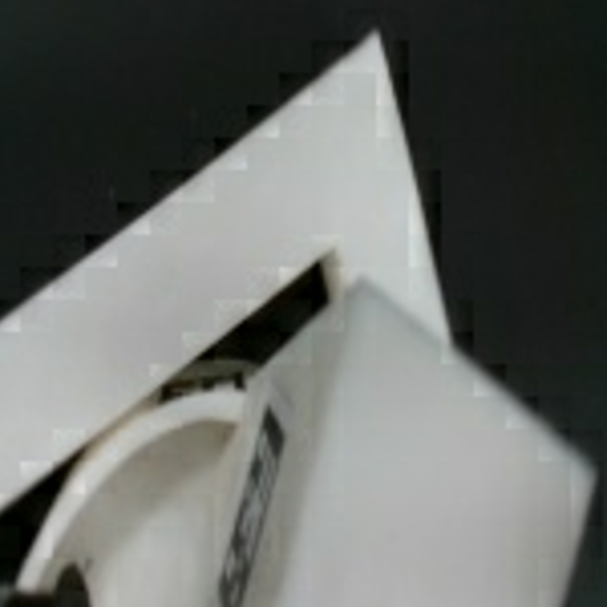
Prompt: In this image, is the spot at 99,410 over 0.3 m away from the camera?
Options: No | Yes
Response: No

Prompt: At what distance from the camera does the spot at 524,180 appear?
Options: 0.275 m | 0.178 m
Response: 0.178 m

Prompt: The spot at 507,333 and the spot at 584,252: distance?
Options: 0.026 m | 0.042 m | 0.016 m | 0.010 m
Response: 0.026 m

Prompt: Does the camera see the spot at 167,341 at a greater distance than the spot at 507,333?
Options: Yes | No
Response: No

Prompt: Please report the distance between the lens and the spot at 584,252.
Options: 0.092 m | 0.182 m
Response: 0.182 m

